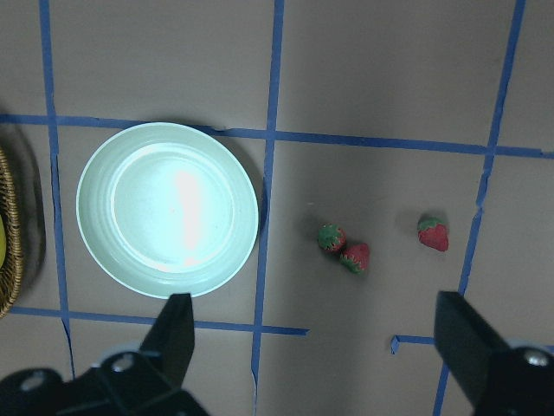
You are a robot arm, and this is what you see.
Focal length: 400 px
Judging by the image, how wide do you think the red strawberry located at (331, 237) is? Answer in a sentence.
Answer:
I'd estimate 0.030 m.
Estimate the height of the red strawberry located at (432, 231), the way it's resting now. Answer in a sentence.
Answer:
I'd say 0.031 m.
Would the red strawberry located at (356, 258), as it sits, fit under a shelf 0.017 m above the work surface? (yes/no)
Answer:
No
